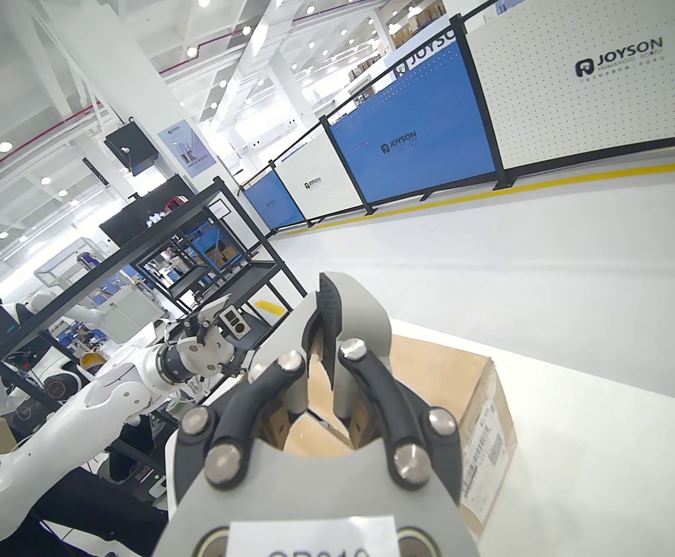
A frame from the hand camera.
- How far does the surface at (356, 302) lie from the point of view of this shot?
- 9.6 centimetres.
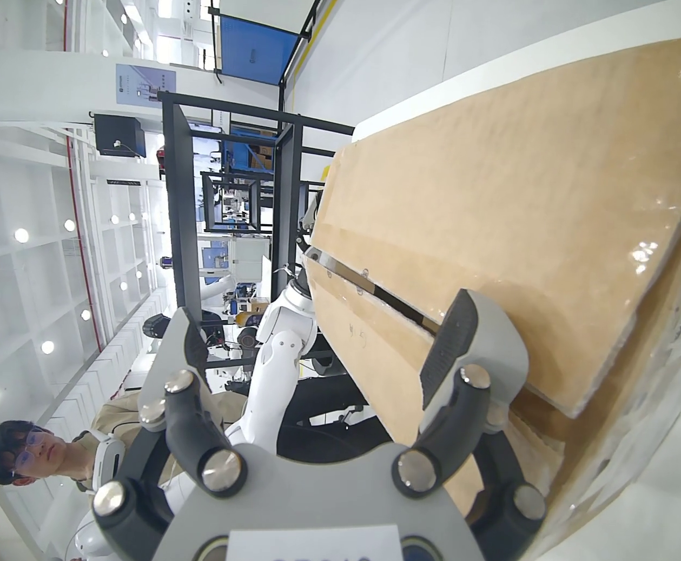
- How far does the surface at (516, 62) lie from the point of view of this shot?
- 26.8 centimetres.
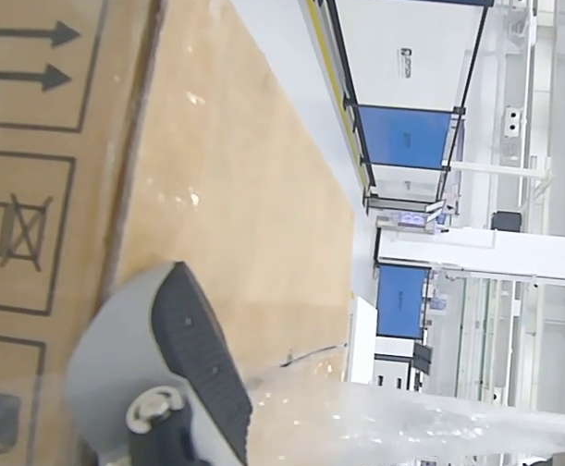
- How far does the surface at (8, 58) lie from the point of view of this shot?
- 11.6 centimetres.
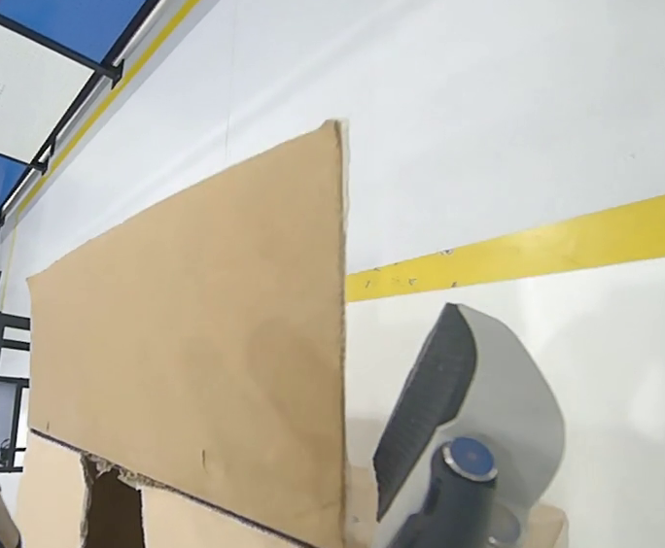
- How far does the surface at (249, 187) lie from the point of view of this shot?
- 15.1 centimetres.
